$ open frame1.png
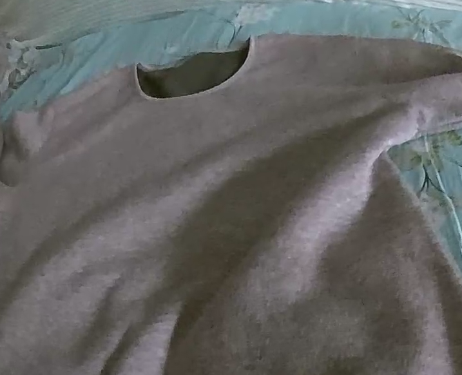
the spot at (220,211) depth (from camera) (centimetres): 29.0
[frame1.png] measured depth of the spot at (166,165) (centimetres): 33.3
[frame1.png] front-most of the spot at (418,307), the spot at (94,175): spot at (418,307)
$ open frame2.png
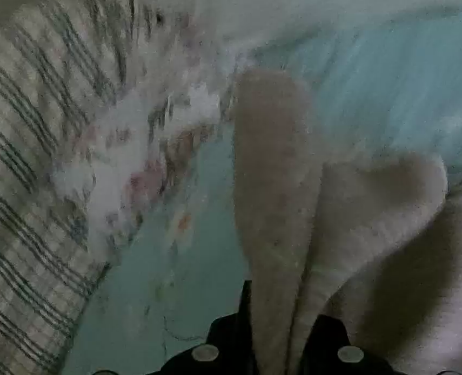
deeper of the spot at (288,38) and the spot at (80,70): spot at (80,70)
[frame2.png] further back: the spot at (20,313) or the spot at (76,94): spot at (76,94)
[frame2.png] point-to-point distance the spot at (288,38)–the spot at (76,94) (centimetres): 42.7
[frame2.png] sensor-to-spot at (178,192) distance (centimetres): 49.5
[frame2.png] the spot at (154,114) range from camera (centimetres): 54.3
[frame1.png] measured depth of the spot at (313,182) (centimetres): 28.3
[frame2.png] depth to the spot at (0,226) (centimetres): 49.6
